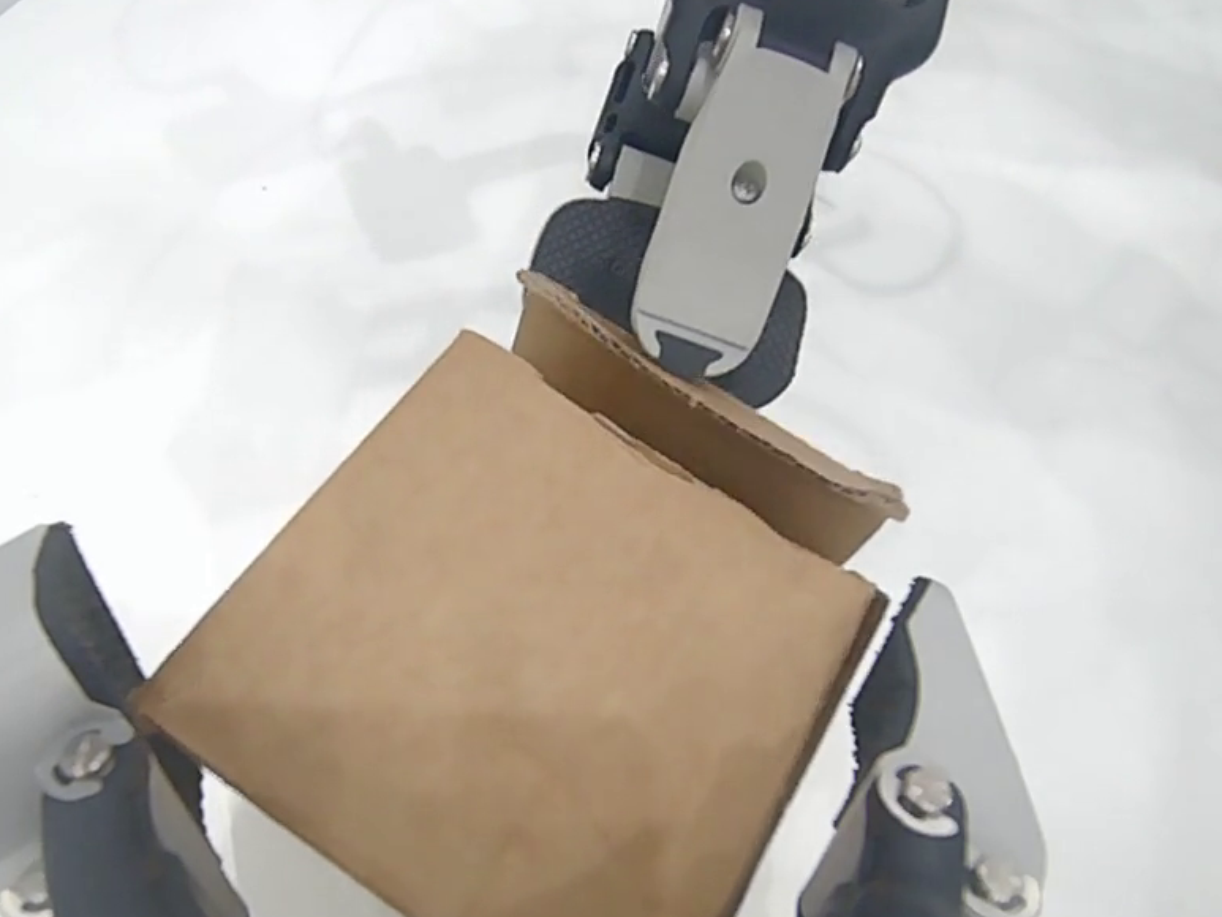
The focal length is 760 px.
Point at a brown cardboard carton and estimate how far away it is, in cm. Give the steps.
Location: (541, 666)
Endpoints: (377, 892), (740, 407)
Size in the image = sqrt((740 - 377)^2 + (892 - 407)^2) = 606 px
Real size: about 8.9 cm
Depth = focal length * real size / size in the image = 760 * 8.9 / 606 = 11.2 cm
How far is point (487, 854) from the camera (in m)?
0.093
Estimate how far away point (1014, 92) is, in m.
0.314
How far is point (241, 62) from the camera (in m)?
0.267
